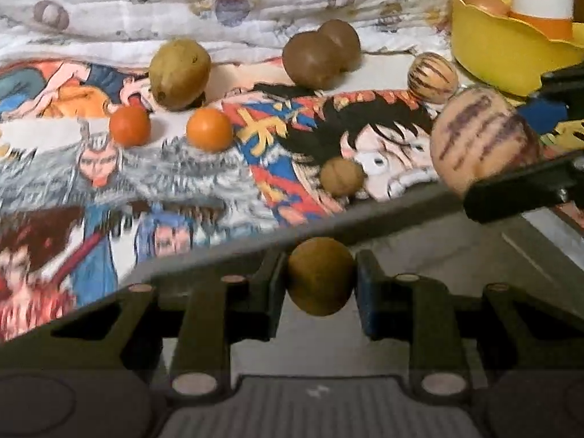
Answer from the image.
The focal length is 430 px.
Going from the top of the image toward the bottom, which do you get to later: the small brown nut-like fruit near (342,176) or the striped fruit near (433,77)?
=> the small brown nut-like fruit
From the camera's view, a person staring at the striped fruit near (433,77) hears 'look at the yellow-green pear-like fruit near (180,73)'. Which way do they turn, left or right?
=> left
After the wrist spins the camera 180 degrees about its viewing axis, where does the yellow plastic bowl near (505,50) appear, left or right?
=> left
Would the test x > width / 2 evaluate to true for the striped fruit near (433,77)?
=> yes
